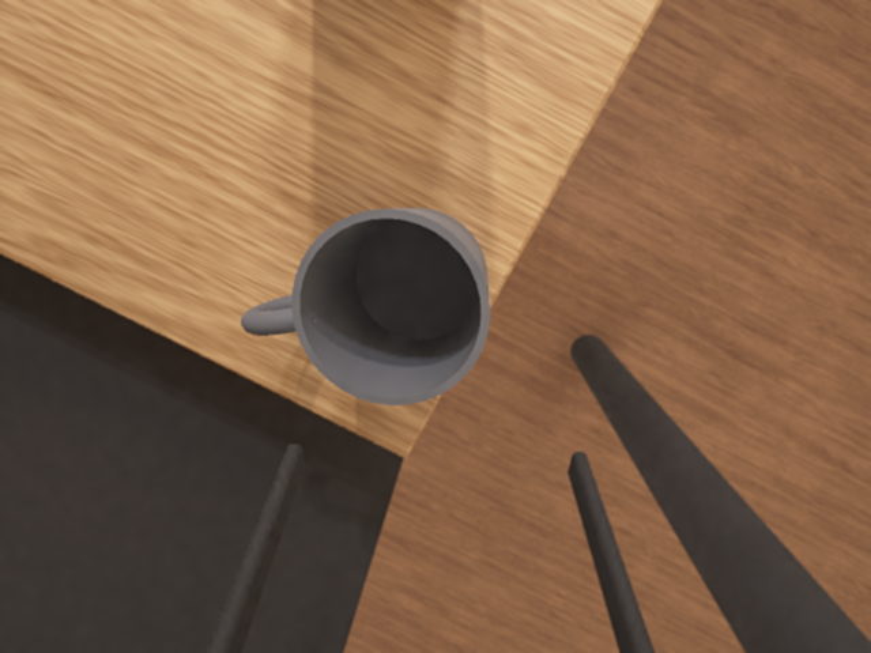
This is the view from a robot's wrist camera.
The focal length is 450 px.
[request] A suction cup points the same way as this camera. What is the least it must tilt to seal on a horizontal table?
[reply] about 16 degrees
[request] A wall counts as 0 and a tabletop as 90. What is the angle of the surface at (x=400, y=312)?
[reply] about 90 degrees
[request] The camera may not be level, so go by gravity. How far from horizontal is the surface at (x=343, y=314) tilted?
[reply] about 90 degrees
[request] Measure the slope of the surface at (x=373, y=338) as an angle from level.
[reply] about 90 degrees
